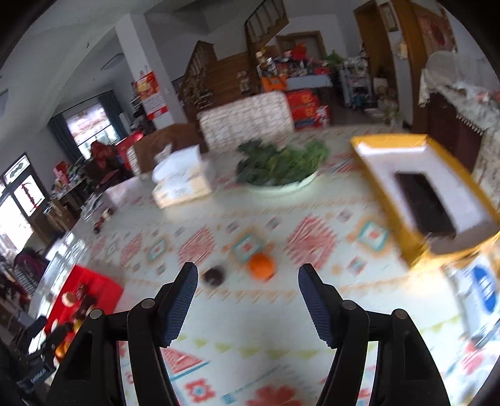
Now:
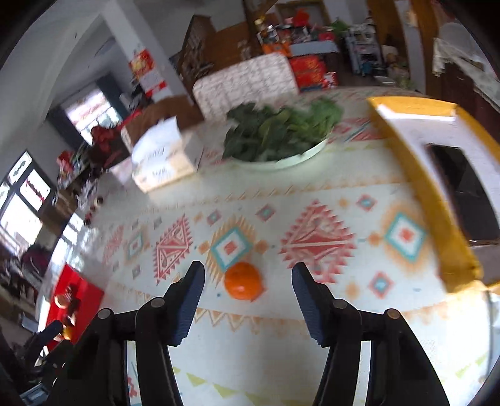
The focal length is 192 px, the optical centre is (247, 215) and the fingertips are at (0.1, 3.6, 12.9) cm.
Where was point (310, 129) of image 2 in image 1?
[305, 164]
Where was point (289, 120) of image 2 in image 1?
[290, 157]
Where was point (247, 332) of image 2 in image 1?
[264, 303]
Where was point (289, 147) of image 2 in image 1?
[290, 177]
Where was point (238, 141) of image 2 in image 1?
[250, 170]
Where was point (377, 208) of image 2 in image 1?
[353, 218]
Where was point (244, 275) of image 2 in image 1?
[259, 264]
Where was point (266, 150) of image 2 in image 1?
[272, 178]
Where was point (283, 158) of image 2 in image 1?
[285, 184]
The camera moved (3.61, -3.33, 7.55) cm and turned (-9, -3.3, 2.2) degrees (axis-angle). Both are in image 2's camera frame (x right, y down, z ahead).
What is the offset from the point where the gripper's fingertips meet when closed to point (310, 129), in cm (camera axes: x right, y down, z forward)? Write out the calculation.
Same point in image 1: (305, 164)
Lens distortion: too large to triangulate
Depth by eye ≈ 22.6 cm
Right of the camera ≈ 8.4 cm
Down from the camera ≈ -11.4 cm
Offset = (right, down, depth) - fingertips = (8.4, -11.4, 22.6) - (0.1, 3.6, 12.9) = (8.3, -15.0, 9.7) cm
Between the fingers? no
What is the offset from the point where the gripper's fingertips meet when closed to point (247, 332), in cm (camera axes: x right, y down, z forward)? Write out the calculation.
Same point in image 1: (264, 303)
Lens distortion: too large to triangulate
Depth by eye ≈ 14.4 cm
Right of the camera ≈ 0.0 cm
Down from the camera ≈ 10.1 cm
Offset = (right, down, depth) - fingertips = (0.0, 10.1, 14.4) - (0.1, 3.6, 12.9) = (-0.1, 6.5, 1.5) cm
Between the fingers? no
